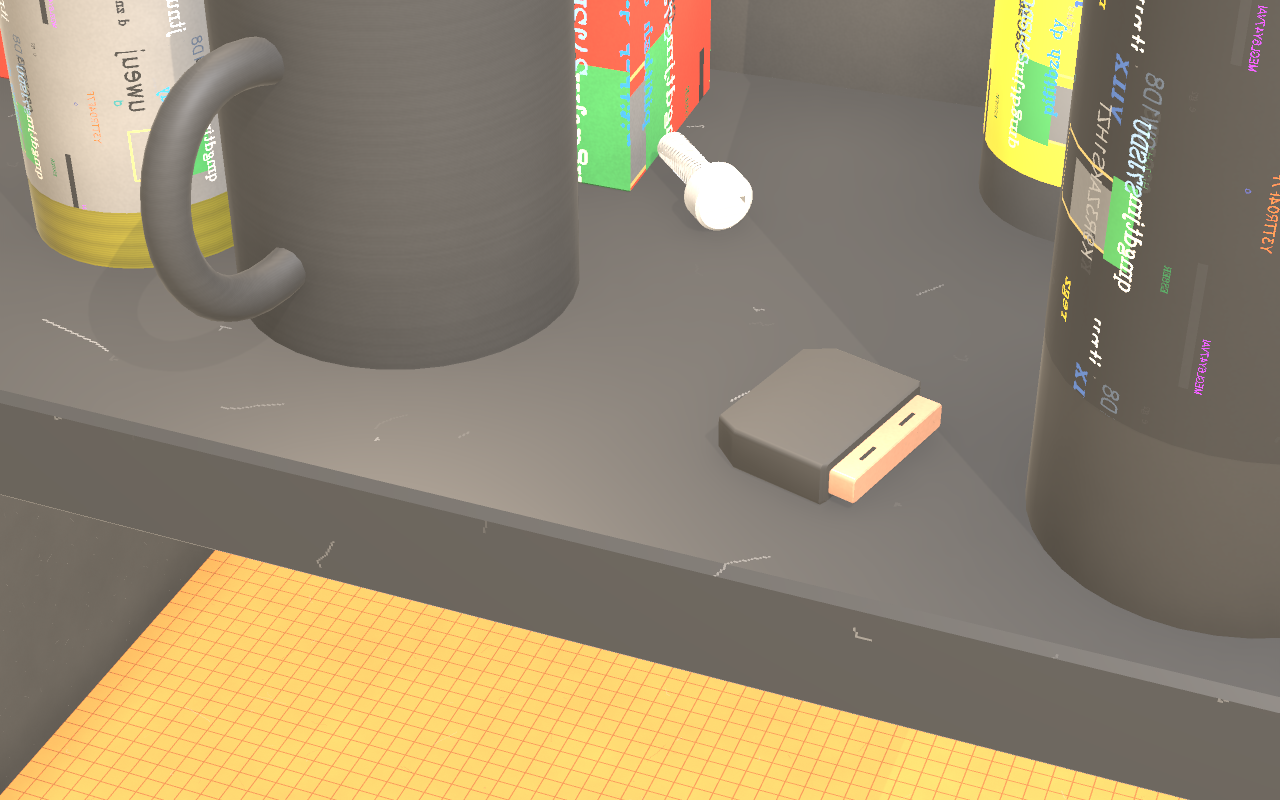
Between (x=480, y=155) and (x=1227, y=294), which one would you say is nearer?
(x=1227, y=294)

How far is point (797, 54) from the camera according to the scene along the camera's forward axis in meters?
0.60

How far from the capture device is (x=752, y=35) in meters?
0.60

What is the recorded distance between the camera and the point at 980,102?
59.1 cm

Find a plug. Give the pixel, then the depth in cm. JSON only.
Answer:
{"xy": [827, 425], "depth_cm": 45.5}

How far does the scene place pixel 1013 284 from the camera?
1.700 ft

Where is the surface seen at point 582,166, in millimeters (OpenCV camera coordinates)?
(-14, -58, 555)

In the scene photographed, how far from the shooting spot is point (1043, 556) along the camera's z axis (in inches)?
17.13

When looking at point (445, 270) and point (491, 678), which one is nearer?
point (445, 270)

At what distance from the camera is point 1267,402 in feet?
1.26

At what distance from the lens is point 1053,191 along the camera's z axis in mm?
527

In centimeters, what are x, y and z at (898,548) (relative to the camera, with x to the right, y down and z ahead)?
(5.1, 2.9, 43.7)

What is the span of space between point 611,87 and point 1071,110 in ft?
0.54

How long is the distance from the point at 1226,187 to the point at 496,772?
1106mm

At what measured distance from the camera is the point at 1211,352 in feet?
1.26

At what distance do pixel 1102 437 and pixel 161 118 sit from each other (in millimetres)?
190

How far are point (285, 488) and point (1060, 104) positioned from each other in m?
0.20

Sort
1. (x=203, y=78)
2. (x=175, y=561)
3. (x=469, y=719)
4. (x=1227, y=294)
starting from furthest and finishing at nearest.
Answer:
(x=175, y=561), (x=469, y=719), (x=203, y=78), (x=1227, y=294)
